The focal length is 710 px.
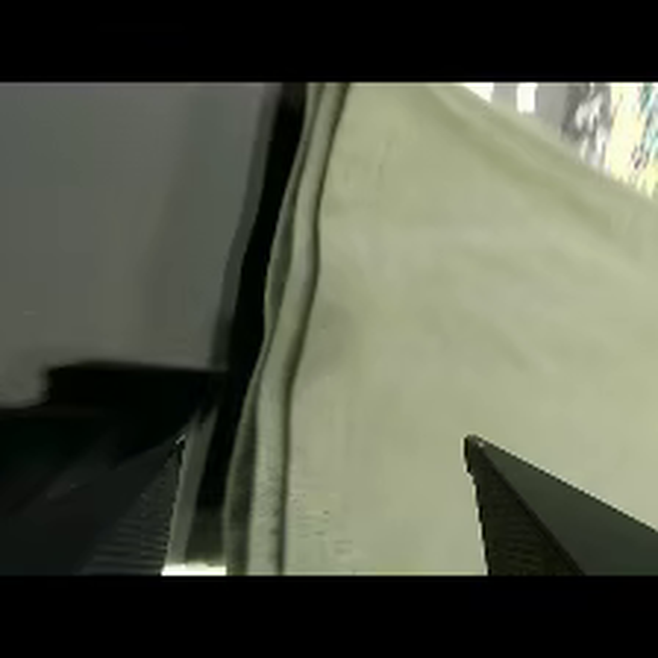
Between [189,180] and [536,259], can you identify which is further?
[536,259]

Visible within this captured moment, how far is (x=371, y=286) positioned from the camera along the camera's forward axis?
8.77 inches

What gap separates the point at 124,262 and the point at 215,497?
7.0cm

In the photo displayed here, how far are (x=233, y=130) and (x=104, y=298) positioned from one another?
0.189 ft

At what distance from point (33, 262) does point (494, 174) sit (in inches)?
6.34

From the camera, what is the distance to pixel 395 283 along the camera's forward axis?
0.750 feet

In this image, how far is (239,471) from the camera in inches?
7.88

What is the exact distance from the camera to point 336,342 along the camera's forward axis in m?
0.217

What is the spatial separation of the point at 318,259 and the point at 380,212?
0.095ft

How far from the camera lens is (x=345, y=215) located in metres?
0.215

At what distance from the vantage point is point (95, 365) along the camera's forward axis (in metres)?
0.175

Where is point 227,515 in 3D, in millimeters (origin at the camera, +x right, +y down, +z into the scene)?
(-22, 50, 200)

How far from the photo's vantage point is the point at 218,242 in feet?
0.627

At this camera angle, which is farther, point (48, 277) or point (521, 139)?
point (521, 139)

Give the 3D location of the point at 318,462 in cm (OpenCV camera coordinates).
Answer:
(0.4, 3.8, 21.7)

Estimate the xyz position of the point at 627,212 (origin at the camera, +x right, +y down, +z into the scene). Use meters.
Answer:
(0.135, -0.054, 0.297)

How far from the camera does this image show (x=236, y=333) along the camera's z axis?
0.647 feet

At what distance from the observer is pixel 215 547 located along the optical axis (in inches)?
7.86

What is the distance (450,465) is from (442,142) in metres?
0.112

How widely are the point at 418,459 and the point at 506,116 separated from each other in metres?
0.125
